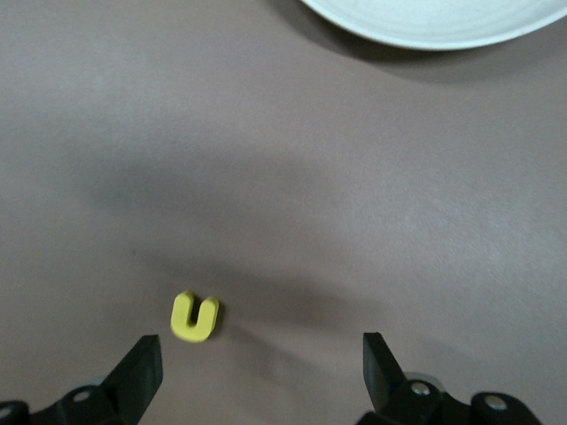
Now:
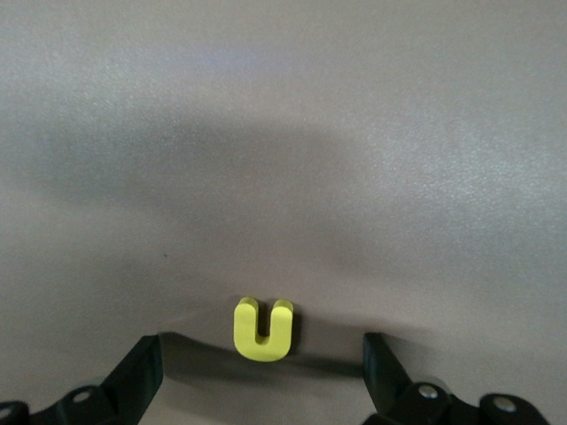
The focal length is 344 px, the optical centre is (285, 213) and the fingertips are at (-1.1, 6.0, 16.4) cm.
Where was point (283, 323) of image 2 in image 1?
[208, 315]
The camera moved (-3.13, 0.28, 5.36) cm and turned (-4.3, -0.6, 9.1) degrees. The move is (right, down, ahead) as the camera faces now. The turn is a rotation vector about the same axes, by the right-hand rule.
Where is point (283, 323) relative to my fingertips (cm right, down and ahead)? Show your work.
Match in image 1: (208, 315)
Lens distortion: small
With the camera's turn undone = (208, 315) rotated by (4.3, 0.6, -9.1) degrees = (228, 298)
Shift in x = 228 - 283 = -55 px
Pixels from centre = 228 - 285 = -57 px
Depth = (focal length * move right - pixels from centre * move ahead) / shift = (344 * (-3.13) - (-57) * 5.36) / (-55) = (-1076.72 - (-305.52)) / (-55) = -771.2 / (-55) = 14.0 cm
Right of the camera = (x - centre x) * depth / focal length = (283 - 285) * 14.0 / 344 = -0.1 cm
Down from the camera = (y - centre y) * depth / focal length = (323 - 213) * 14.0 / 344 = 4.5 cm
Offset = (right, down, depth) - fingertips = (-0.1, 4.5, 14.0) - (-1.1, 6.0, 16.4) = (1.0, -1.5, -2.4) cm
Would closing now pinch that exact spot? maybe
